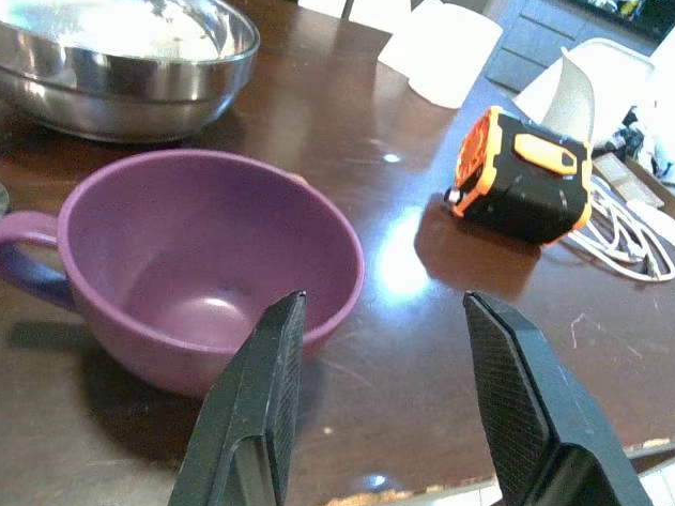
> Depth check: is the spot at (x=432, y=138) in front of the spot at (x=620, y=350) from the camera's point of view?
no
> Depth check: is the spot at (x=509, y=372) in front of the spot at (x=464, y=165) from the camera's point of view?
yes
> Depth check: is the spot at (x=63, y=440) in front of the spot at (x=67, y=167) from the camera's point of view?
yes
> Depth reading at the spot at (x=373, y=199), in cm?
34.5 cm
